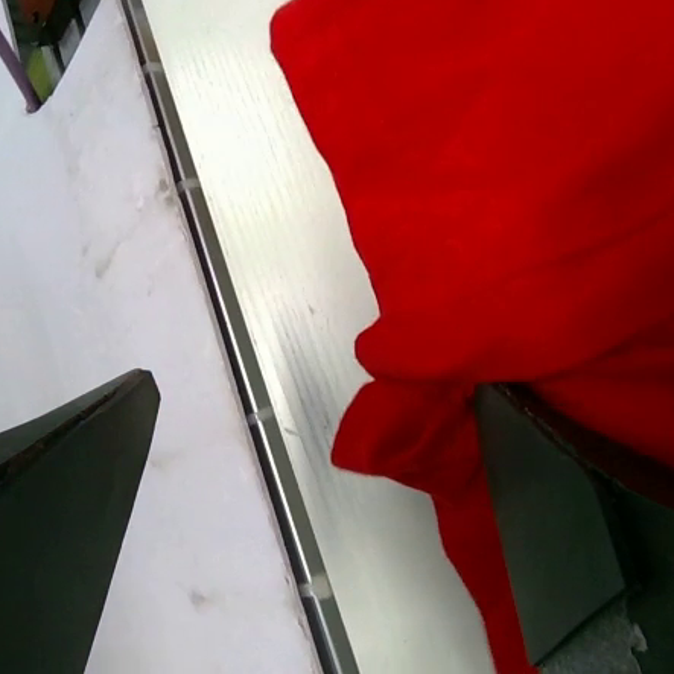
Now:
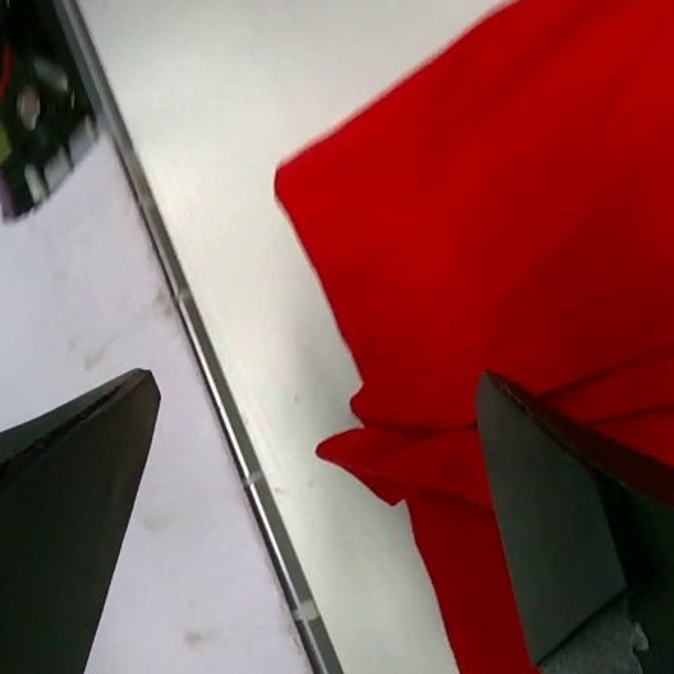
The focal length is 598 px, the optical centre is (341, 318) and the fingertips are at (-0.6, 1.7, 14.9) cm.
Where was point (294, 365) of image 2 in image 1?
[308, 265]
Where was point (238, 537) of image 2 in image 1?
[241, 486]
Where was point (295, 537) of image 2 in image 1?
[307, 493]
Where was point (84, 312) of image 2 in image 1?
[93, 211]
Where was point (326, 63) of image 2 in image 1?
out of view
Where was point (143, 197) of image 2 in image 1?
[151, 61]
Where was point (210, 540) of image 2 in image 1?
[214, 487]
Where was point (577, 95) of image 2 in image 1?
out of view
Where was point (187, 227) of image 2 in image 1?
[193, 95]
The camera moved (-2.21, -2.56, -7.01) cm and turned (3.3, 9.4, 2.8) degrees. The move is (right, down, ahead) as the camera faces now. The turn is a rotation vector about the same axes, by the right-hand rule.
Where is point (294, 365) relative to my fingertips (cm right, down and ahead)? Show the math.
Match in image 1: (308, 265)
Lens distortion: small
With the camera's turn undone = (308, 265) rotated by (-3.3, -9.4, -2.8) degrees = (206, 303)
Disparity in x = 206 − 294 = -88 px
Pixels from centre = 206 − 341 = -135 px
Depth = (focal length × move right − pixels from centre × move ahead) / disparity = (598 × (-2.21) − (-135) × (-7.01)) / (-88) = (-1321.58 − 946.35) / (-88) = -2267.93 / (-88) = 25.8 cm
Right of the camera = (x − centre x) × depth / focal length = (294 − 341) × 25.8 / 598 = -2.0 cm
Down from the camera = (y − centre y) × depth / focal length = (365 − 318) × 25.8 / 598 = 2.0 cm
Offset = (right, down, depth) − fingertips = (-2.0, 2.0, 25.8) − (-0.6, 1.7, 14.9) = (-1.4, 0.3, 10.9) cm
Between the fingers? no
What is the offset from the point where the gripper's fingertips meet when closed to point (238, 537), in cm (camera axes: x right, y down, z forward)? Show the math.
Match in image 1: (241, 486)
Lens distortion: small
With the camera's turn undone = (241, 486) rotated by (-3.3, -9.4, -2.8) degrees = (143, 539)
Disparity in x = 143 − 238 = -95 px
Pixels from centre = 143 − 341 = -198 px
Depth = (focal length × move right − pixels from centre × move ahead) / disparity = (598 × (-2.21) − (-198) × (-7.01)) / (-95) = (-1321.58 − 1387.98) / (-95) = -2709.56 / (-95) = 28.5 cm
Right of the camera = (x − centre x) × depth / focal length = (238 − 341) × 28.5 / 598 = -4.9 cm
Down from the camera = (y − centre y) × depth / focal length = (537 − 318) × 28.5 / 598 = 10.4 cm
Offset = (right, down, depth) − fingertips = (-4.9, 10.4, 28.5) − (-0.6, 1.7, 14.9) = (-4.3, 8.7, 13.6) cm
Between the fingers? no
